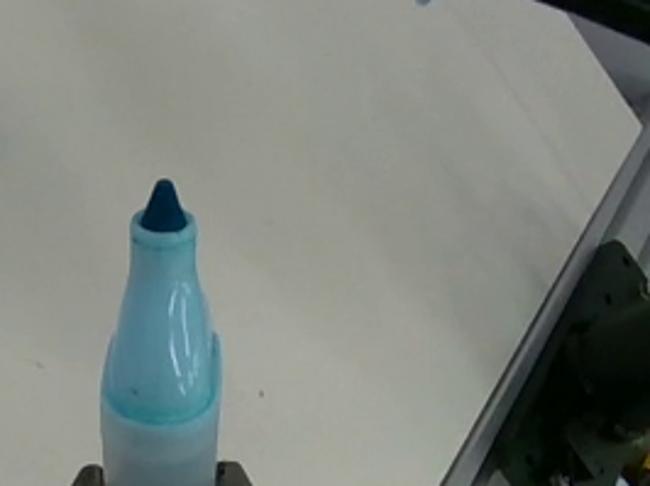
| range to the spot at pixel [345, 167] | 0.47 meters. |
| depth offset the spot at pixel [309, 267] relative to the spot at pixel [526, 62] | -0.20 meters. |
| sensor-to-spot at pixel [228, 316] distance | 0.38 meters. |
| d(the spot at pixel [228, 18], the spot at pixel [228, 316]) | 0.15 meters. |
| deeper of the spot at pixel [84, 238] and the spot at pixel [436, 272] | The spot at pixel [436, 272]. |
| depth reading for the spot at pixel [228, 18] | 0.45 meters. |
